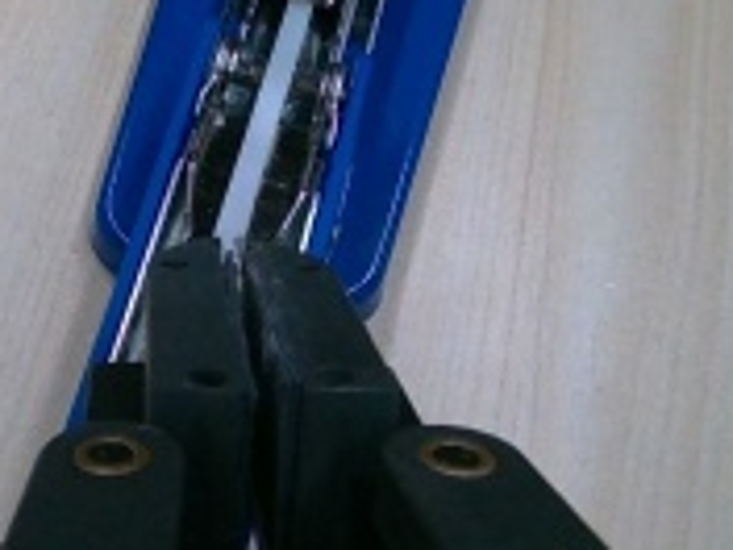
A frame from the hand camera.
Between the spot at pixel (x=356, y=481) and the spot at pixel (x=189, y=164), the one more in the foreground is the spot at pixel (x=356, y=481).
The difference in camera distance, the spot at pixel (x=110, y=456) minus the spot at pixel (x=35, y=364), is -67 millimeters.
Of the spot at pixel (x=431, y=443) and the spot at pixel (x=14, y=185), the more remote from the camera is the spot at pixel (x=14, y=185).
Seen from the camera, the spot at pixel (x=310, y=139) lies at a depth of 132 millimeters.
